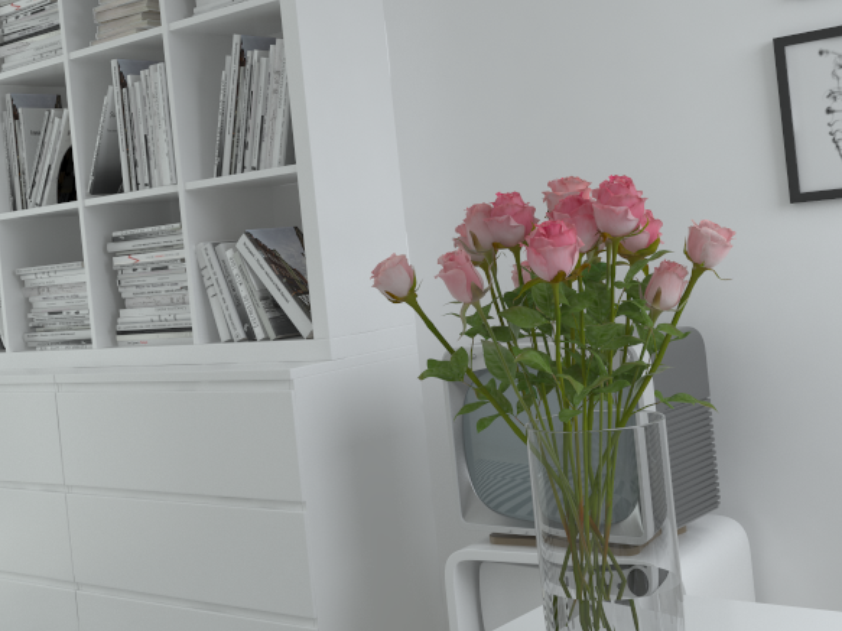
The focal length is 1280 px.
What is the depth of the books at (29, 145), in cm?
359.5
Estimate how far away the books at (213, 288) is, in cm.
306.7
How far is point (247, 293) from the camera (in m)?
2.944
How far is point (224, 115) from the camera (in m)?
2.993
